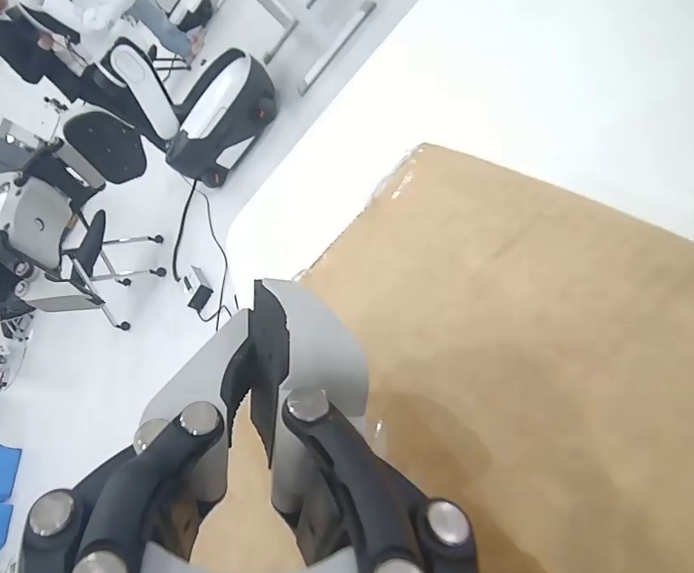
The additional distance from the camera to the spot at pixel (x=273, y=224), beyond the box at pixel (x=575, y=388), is 46 cm.
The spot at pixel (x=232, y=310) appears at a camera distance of 164 cm.
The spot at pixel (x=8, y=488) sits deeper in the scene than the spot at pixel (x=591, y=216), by 238 cm.
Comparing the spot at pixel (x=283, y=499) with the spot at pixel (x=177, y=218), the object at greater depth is the spot at pixel (x=177, y=218).
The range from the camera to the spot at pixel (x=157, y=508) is 6 cm.
